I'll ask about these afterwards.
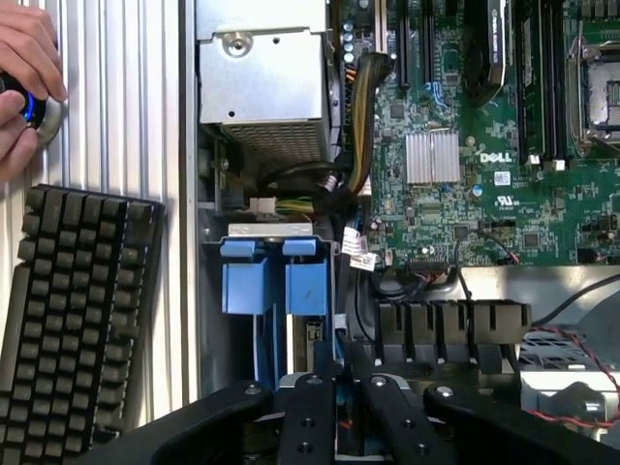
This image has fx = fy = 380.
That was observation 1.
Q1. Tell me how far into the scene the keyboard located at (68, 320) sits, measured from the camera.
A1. approx. 341 millimeters

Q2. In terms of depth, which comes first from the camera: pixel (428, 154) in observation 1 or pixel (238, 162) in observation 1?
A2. pixel (238, 162) in observation 1

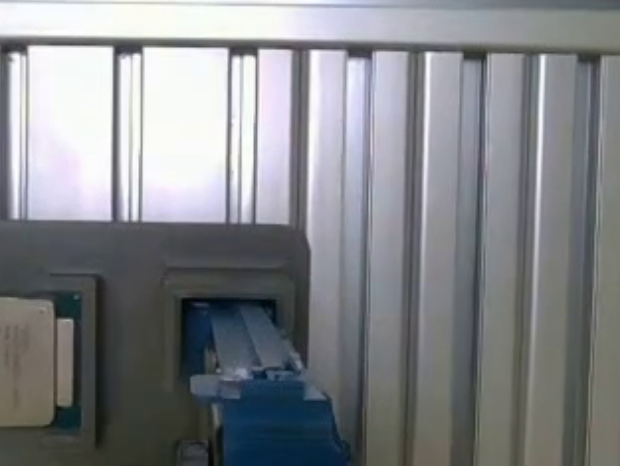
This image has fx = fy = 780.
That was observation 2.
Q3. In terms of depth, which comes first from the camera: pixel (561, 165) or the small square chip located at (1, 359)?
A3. the small square chip located at (1, 359)

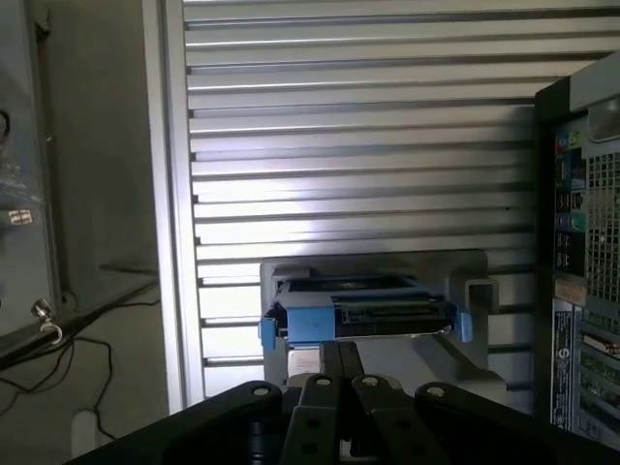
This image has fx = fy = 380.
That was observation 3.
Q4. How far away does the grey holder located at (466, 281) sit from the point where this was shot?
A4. approx. 325 millimeters

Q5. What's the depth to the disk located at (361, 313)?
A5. approx. 213 millimeters

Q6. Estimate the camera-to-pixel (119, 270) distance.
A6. approx. 1194 millimeters

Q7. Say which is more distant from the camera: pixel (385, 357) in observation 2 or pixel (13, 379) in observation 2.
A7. pixel (385, 357) in observation 2

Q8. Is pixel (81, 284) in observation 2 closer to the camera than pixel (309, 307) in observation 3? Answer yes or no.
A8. no

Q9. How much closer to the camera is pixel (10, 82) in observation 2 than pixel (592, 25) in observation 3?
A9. 94 millimeters

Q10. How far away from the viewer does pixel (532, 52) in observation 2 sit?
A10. approx. 281 millimeters

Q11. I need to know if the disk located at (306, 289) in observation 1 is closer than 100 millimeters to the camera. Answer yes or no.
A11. no

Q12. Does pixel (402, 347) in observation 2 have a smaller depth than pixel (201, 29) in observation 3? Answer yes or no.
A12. yes

